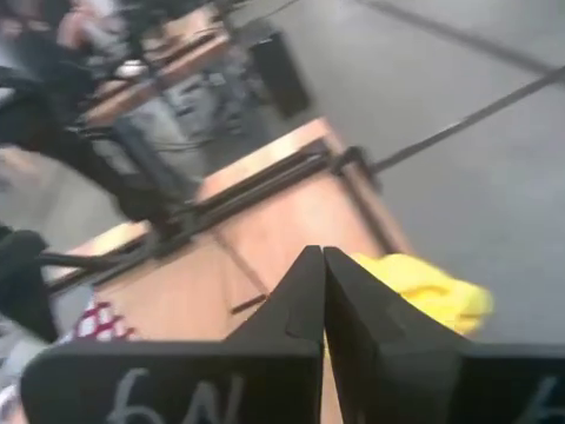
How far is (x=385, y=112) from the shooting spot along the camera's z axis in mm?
2329

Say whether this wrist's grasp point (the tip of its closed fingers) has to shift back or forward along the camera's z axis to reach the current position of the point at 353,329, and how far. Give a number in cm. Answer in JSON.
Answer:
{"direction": "back", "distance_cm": 3.7}

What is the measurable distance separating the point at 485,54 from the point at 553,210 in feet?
4.304

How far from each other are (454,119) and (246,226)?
1658 mm

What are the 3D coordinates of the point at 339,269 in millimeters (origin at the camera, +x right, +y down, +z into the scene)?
(14, 14, 92)

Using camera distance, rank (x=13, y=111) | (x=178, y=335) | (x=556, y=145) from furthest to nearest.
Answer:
(x=556, y=145) > (x=178, y=335) > (x=13, y=111)

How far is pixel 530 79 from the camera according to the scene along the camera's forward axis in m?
1.966

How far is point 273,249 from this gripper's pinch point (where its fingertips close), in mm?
585

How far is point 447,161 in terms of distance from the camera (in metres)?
1.827

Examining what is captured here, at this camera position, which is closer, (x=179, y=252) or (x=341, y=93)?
(x=179, y=252)

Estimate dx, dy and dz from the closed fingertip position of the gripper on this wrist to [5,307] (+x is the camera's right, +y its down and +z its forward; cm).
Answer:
(-23.8, 6.1, 20.0)

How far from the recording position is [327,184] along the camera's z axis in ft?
2.481

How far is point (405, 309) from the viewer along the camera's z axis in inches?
2.79

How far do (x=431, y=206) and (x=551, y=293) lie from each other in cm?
58.9

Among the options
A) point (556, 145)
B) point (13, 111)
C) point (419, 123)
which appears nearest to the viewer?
point (13, 111)

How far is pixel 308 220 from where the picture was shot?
704 mm

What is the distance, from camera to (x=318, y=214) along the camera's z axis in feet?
2.307

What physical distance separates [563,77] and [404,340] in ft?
7.873

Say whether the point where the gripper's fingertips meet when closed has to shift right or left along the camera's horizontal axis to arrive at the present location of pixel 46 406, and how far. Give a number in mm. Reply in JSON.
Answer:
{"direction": "left", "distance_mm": 32}

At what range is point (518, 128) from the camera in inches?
69.64

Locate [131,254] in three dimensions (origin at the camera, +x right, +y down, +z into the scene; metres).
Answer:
(-0.329, 0.093, 0.826)

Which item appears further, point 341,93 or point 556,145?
point 341,93

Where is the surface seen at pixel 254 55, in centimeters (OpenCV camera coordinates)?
(-18.1, -102.6, 249.2)

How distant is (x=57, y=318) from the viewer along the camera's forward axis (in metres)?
0.346

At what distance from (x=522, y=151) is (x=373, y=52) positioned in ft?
5.374

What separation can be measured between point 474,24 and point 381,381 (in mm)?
3137

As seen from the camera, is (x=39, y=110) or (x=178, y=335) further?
(x=178, y=335)
